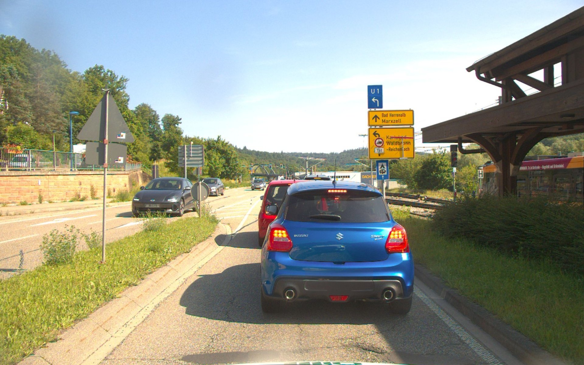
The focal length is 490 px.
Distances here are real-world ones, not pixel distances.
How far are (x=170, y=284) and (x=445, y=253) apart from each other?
4.69 meters

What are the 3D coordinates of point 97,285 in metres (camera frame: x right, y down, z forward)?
(-2.41, 1.21, 5.93)

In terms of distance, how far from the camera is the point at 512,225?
8757mm

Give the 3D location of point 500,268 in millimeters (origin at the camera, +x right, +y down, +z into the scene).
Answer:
(3016, 1249, 7259)

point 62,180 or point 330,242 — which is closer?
point 330,242

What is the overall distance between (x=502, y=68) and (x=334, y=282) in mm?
9913

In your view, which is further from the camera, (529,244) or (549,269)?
(529,244)

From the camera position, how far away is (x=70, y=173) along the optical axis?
27.6 meters

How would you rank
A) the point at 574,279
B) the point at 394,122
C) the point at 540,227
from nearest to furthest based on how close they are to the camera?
the point at 574,279
the point at 540,227
the point at 394,122

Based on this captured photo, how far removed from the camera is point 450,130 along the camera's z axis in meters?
12.8

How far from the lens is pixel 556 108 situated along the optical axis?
8436 millimetres

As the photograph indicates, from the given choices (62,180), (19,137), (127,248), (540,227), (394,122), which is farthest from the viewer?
(19,137)

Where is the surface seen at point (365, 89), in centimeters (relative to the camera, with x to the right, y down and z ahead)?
(268, -333, 1911)

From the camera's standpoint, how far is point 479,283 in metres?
6.43

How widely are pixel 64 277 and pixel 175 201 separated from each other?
12901 millimetres

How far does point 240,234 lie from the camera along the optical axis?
13.3 meters

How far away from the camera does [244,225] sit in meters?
15.9

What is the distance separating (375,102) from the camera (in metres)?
19.4

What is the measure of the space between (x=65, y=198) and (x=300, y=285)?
2539 cm

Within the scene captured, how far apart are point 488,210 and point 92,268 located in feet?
23.8

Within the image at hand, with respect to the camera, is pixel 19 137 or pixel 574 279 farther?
pixel 19 137

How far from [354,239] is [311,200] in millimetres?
1276

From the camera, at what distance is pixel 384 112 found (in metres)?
19.3
